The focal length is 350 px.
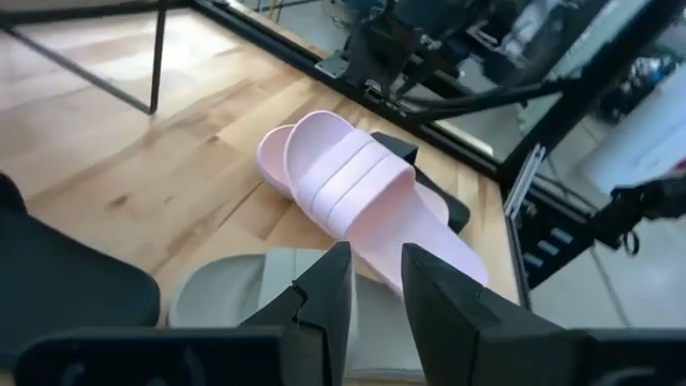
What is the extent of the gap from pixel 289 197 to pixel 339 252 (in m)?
0.327

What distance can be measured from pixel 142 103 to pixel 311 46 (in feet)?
1.647

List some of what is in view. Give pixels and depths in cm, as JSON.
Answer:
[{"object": "grey-green slide", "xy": [247, 290], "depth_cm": 28.2}]

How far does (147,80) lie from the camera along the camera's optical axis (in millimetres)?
452

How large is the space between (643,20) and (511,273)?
0.401 metres

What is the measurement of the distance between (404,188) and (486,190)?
0.441 m

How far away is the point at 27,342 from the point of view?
204 mm

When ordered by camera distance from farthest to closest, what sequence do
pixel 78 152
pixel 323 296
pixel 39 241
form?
pixel 78 152, pixel 39 241, pixel 323 296

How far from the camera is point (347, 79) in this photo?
0.732 metres

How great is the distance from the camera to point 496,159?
0.761 meters

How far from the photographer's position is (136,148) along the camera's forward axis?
0.367 meters

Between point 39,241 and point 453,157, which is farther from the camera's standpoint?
point 453,157

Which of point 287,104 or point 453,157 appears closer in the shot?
point 287,104

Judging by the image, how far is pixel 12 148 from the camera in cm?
30.0

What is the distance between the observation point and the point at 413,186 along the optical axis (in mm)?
352

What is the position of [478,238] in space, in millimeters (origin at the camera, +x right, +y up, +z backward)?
(215, -68, -563)

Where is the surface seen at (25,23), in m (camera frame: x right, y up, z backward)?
(-0.391, 0.212, -0.420)

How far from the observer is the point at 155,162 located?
0.366 m
